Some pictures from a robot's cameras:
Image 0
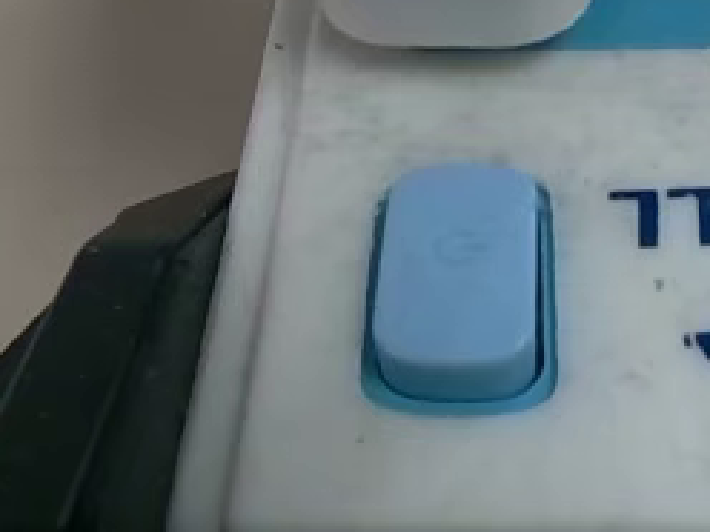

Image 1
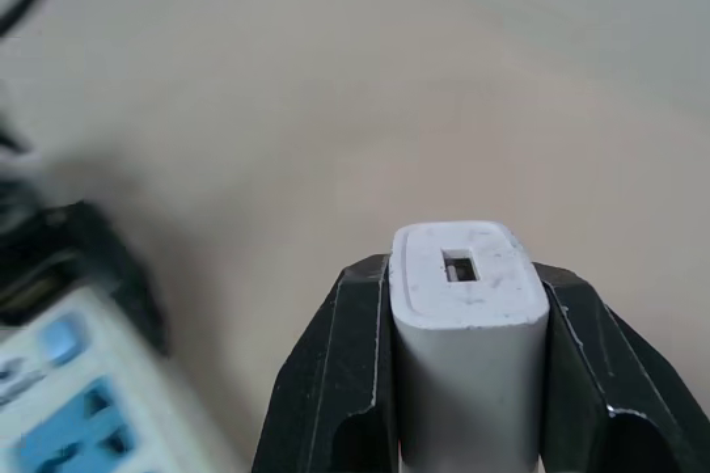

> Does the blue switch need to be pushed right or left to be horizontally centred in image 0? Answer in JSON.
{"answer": "left"}
